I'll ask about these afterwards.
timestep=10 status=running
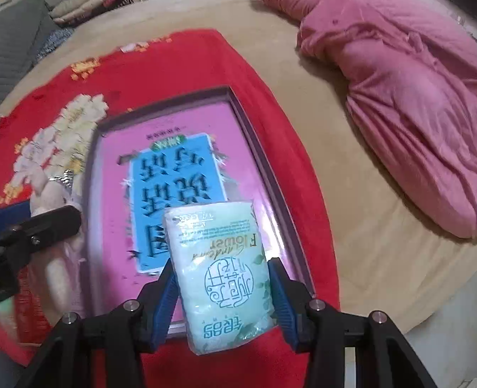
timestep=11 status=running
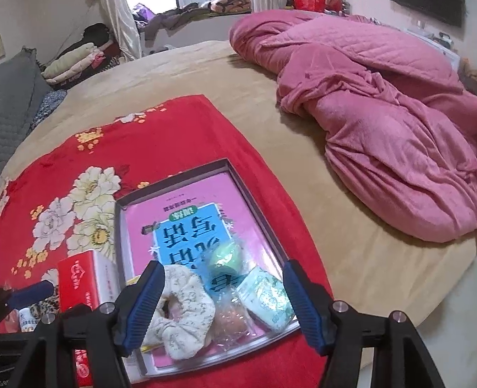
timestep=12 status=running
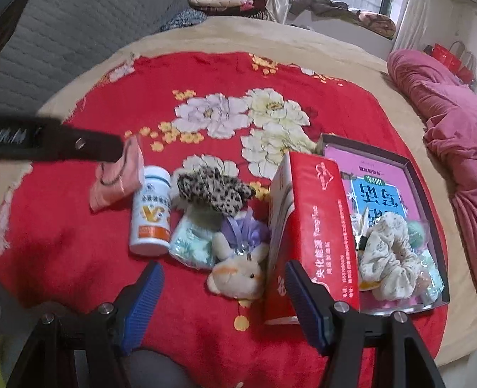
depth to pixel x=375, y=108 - 523 millimeters
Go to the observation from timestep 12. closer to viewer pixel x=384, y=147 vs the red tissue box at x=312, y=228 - the red tissue box at x=312, y=228
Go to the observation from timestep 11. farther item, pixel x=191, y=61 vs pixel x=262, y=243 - pixel x=191, y=61
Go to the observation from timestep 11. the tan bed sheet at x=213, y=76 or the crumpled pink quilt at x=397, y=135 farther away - the tan bed sheet
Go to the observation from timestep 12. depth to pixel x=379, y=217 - 296 millimeters
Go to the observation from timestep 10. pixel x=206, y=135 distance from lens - 290 millimeters
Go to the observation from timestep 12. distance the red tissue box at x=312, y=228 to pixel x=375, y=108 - 566 millimeters
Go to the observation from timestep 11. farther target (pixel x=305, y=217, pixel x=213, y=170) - pixel x=213, y=170
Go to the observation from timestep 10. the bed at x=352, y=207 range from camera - 246 millimeters
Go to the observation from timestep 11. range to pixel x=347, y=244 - 304 millimeters
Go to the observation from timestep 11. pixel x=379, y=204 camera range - 307 millimeters
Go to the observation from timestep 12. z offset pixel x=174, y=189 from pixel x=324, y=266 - 131 millimeters
